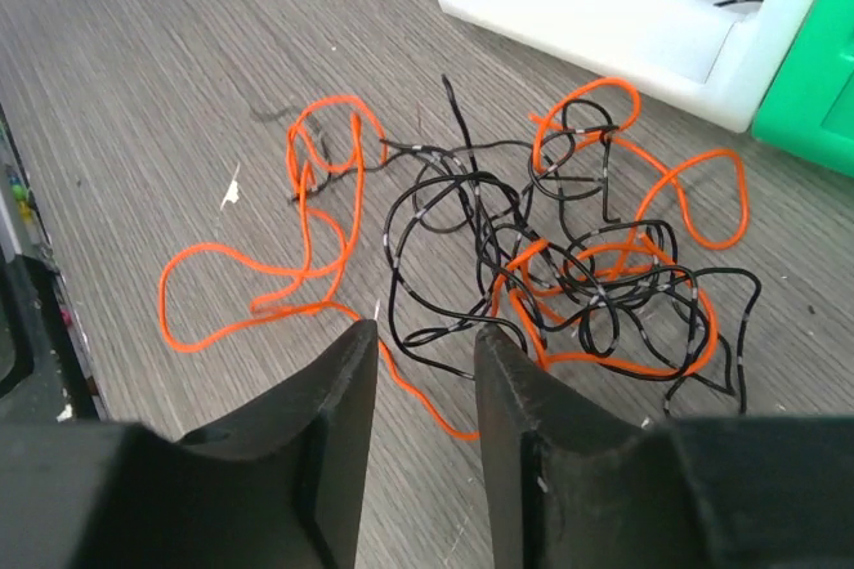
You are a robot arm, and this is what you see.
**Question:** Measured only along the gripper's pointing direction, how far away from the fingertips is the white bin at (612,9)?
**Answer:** Around 0.088 metres.

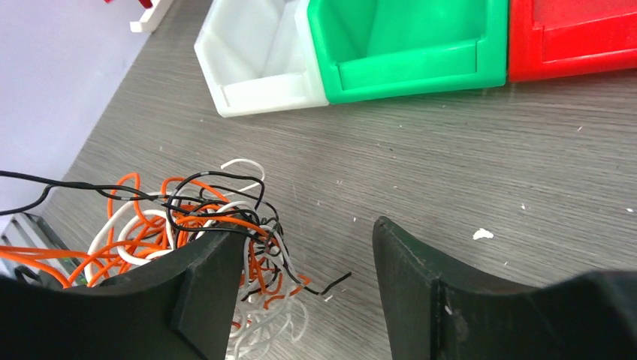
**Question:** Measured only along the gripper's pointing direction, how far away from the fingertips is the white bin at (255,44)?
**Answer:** Around 0.247 metres.

